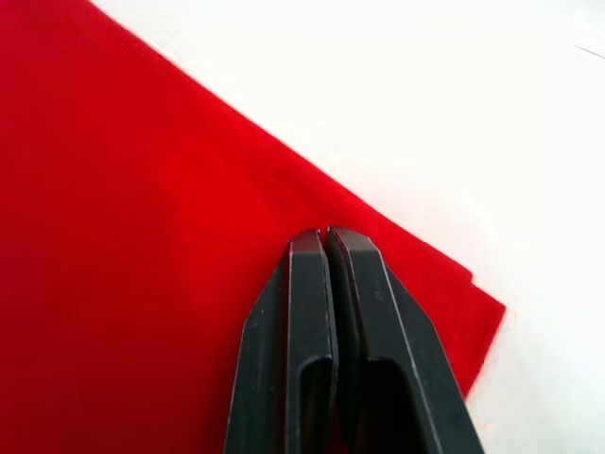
Prompt: So is the spot at pixel (484, 399) further from the camera than 0.055m, would you say?
Response: Yes.

Prompt: So is the spot at pixel (263, 154) further from the camera than 0.2m, would you say?
Response: No.

Prompt: So is the spot at pixel (289, 259) further from the camera than 0.05m, would you say?
Response: Yes.

Prompt: So is the spot at pixel (201, 138) further from the camera than 0.2m, would you say?
Response: No.

Prompt: So is the spot at pixel (402, 331) further from the camera than 0.028m, would you say?
Response: Yes.

Prompt: So is the spot at pixel (474, 311) further from the camera than 0.057m, would you say?
Response: Yes.

